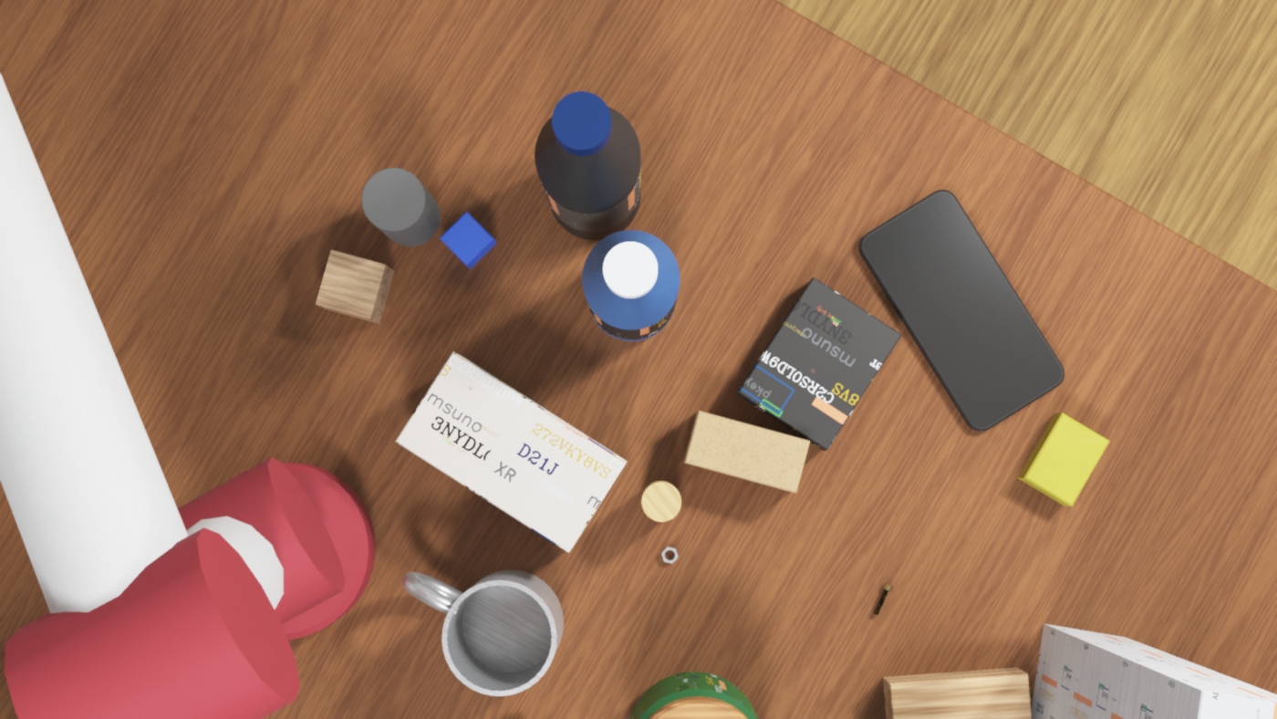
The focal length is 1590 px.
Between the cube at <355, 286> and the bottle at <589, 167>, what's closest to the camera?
The bottle
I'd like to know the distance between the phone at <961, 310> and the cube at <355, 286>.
Around 15.2 inches
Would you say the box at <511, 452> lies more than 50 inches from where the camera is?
No
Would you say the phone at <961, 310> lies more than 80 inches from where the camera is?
No
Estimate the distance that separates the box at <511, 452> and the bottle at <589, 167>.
Around 7.6 inches
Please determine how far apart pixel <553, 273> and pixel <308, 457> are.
Around 7.8 inches
